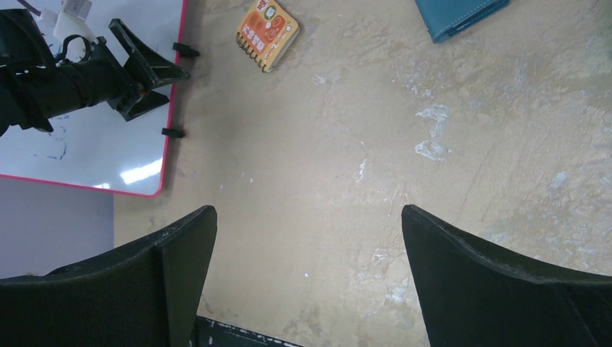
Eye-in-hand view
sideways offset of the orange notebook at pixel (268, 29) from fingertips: Left by 6.1 cm
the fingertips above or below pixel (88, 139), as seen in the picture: Below
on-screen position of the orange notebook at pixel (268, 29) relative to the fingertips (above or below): Above
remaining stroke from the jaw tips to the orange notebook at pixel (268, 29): 37.1 cm
